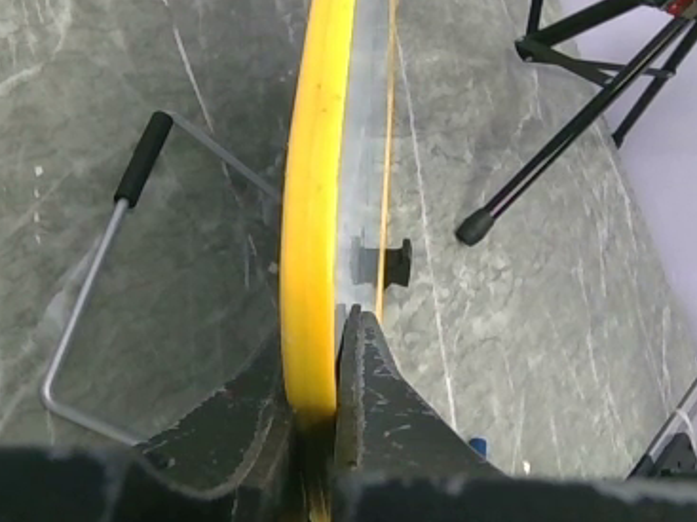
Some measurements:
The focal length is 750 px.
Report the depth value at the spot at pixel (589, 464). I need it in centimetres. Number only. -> 58.2
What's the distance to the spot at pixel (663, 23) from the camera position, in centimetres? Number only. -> 82.1
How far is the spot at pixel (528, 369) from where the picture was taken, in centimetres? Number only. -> 55.3
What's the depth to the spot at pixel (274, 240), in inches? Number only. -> 15.6
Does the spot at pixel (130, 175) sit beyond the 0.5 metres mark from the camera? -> Nope.
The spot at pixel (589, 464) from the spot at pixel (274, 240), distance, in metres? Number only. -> 0.340
